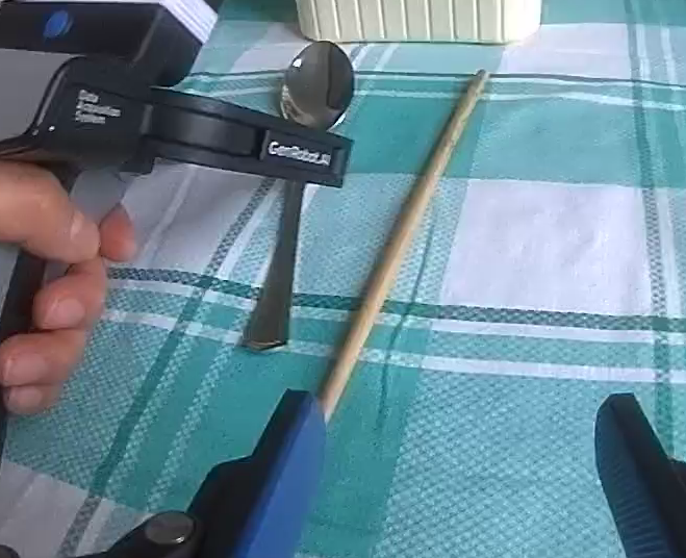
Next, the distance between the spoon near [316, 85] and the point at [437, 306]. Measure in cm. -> 15.9 cm
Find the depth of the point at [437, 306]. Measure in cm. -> 22.9 cm
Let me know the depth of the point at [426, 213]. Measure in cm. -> 26.6 cm
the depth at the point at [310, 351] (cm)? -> 22.4 cm
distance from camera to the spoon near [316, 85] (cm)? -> 33.1 cm
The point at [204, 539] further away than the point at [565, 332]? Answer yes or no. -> no
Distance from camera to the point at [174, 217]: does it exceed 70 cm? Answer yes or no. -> no
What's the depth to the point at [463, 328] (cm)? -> 22.0 cm
